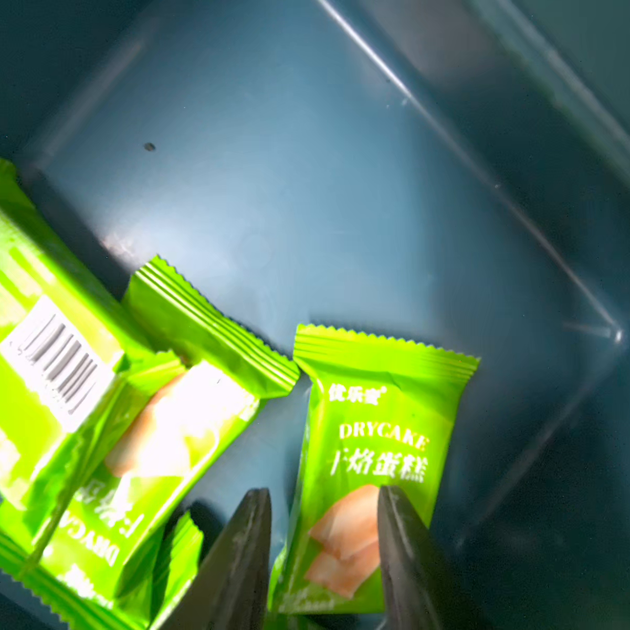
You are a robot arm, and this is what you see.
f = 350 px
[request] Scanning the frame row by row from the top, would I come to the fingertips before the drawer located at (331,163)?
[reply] No.
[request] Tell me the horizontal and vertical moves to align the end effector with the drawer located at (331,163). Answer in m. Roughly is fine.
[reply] Left 0.00 meters and up 0.08 meters.
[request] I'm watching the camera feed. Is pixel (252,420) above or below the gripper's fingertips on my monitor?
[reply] Above.
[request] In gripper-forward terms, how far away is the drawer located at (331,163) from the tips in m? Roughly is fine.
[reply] 0.06 meters.
